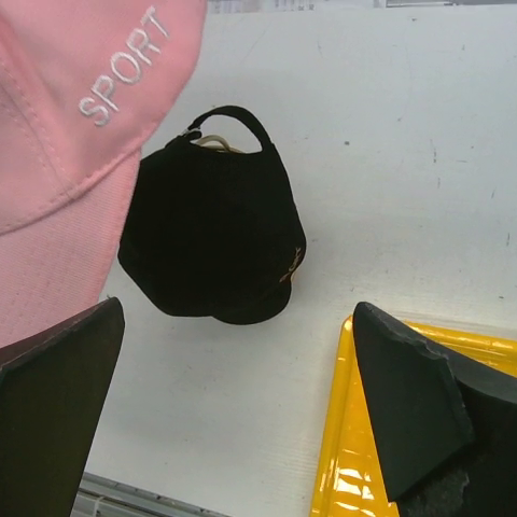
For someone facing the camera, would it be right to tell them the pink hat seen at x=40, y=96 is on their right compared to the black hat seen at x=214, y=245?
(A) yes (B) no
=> A
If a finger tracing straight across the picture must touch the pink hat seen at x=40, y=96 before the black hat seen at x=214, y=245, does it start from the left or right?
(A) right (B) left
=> B
